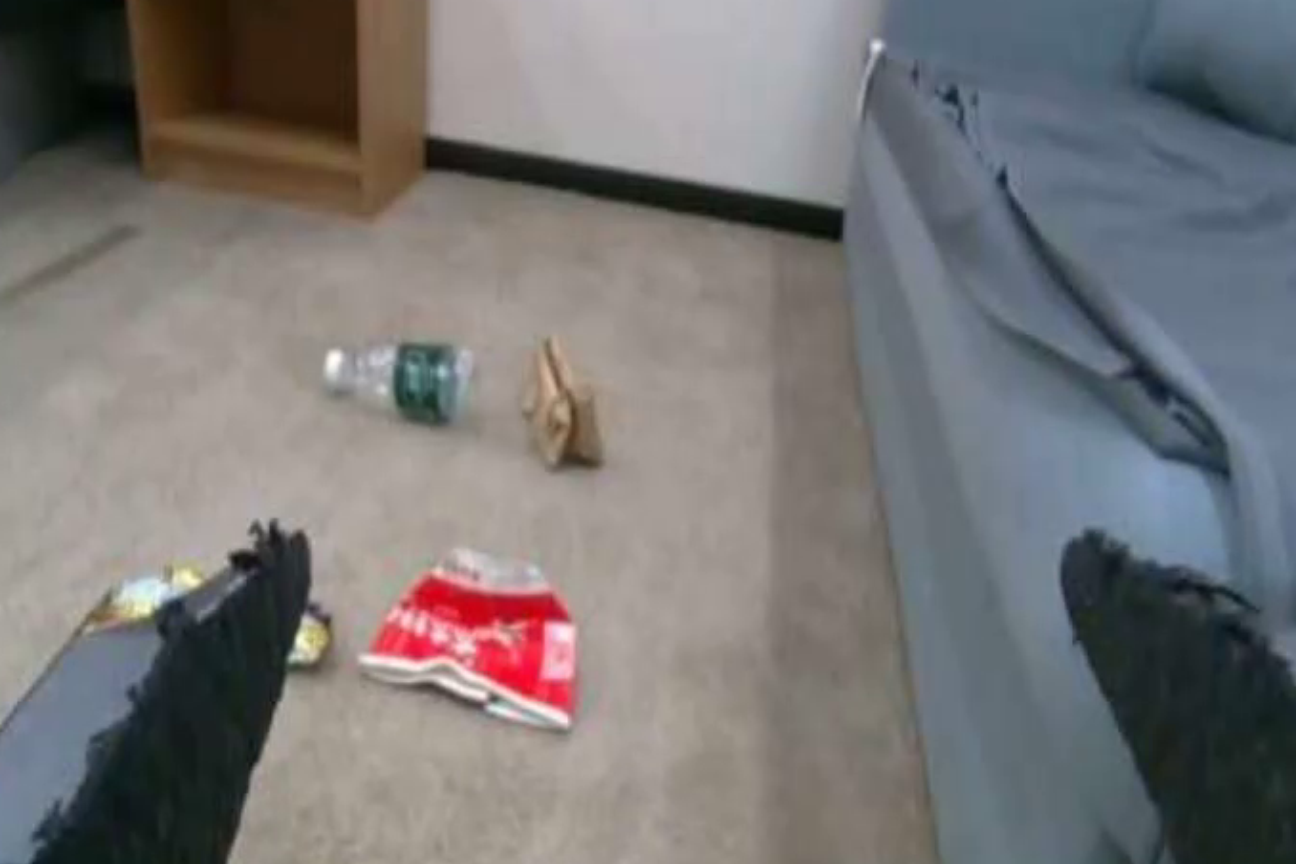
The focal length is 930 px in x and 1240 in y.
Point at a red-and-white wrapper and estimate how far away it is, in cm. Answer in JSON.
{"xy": [482, 633], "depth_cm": 74.3}
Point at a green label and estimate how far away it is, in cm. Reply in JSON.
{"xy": [425, 366], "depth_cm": 101.7}
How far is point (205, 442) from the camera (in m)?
0.957
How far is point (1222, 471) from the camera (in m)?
0.370
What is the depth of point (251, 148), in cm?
154.9
